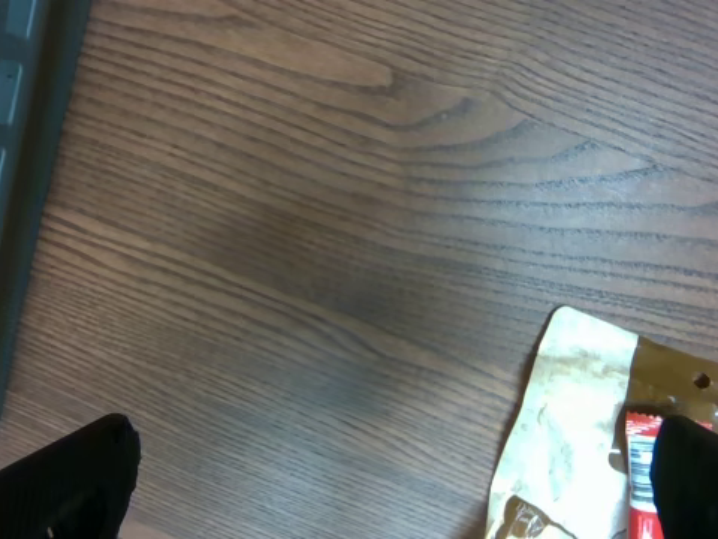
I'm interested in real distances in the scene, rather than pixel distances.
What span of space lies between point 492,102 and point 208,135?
14.3cm

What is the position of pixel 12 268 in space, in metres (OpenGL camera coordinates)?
(-0.184, 0.000, -0.269)

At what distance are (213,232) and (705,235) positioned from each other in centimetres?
24.5

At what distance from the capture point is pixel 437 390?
253 millimetres

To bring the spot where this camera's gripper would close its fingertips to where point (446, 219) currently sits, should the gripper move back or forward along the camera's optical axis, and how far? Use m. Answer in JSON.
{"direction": "forward", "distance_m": 0.145}

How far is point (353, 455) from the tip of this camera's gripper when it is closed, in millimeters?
184

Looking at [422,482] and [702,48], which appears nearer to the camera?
[702,48]

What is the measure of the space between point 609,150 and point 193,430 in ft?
0.866

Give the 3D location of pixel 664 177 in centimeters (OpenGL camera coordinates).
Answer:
(14.6, 4.4, -22.1)

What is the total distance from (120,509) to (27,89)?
0.209m

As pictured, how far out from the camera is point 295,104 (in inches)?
9.60

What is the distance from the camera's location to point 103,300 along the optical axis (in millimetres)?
276

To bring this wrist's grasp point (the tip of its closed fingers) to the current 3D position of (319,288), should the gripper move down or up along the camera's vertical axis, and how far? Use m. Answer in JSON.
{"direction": "up", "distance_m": 0.024}

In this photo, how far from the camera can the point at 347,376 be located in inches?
10.21

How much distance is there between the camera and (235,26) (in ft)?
0.798

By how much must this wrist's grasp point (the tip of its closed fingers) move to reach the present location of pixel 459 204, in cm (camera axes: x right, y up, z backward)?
(4.5, 6.6, -14.3)

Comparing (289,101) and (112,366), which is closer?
(289,101)

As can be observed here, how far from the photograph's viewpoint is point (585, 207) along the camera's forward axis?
9.01 inches

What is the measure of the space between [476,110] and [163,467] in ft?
0.855

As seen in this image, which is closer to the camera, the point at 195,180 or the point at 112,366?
the point at 195,180

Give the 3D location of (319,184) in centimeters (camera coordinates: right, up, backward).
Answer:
(-2.0, 4.3, -24.7)

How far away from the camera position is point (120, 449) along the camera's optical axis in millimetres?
91

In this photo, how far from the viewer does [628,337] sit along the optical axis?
0.761ft

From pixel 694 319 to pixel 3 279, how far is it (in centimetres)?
35.5

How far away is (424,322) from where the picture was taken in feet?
0.816
